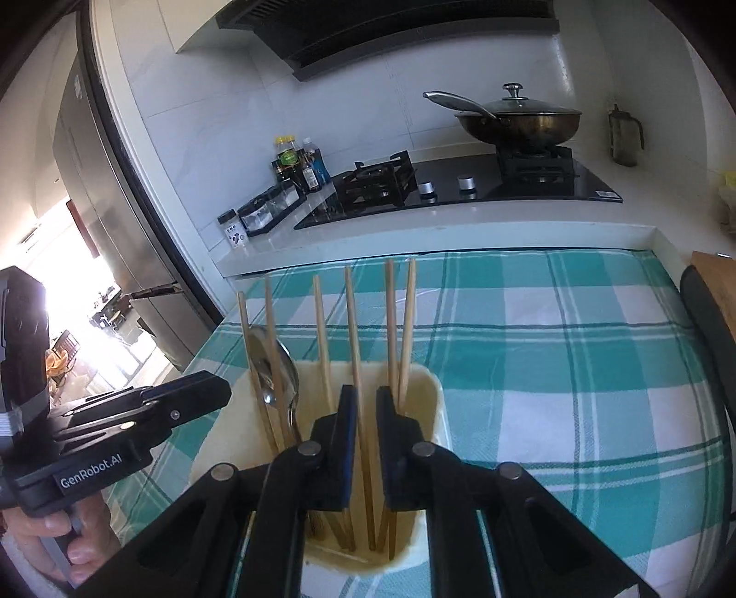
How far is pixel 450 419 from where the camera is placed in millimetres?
262

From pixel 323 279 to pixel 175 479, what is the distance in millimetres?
443

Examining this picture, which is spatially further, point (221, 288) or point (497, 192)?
point (221, 288)

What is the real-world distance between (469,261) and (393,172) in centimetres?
37.7

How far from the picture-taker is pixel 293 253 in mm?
609

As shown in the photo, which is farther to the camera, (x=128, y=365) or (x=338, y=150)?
(x=128, y=365)

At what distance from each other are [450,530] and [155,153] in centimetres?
86.8

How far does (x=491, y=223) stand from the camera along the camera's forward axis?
0.412 metres

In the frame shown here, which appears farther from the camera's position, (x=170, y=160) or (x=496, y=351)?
(x=170, y=160)

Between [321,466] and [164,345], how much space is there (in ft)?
5.952

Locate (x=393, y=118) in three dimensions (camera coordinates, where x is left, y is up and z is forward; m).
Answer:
(-0.104, 0.696, 0.805)

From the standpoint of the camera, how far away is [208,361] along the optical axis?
18.94 inches

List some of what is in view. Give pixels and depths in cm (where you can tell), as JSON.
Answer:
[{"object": "dark hood", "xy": [391, 32]}, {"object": "doorway", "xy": [69, 313]}, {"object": "steel fridge", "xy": [92, 152]}, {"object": "checked cloth", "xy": [574, 349], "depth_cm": 25.8}]

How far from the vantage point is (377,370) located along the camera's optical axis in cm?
18.9

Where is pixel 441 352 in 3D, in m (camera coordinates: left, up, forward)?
(-0.094, -0.041, 0.327)

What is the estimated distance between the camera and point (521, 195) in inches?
17.59

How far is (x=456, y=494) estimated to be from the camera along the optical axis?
0.060 metres

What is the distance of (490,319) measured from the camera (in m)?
0.338
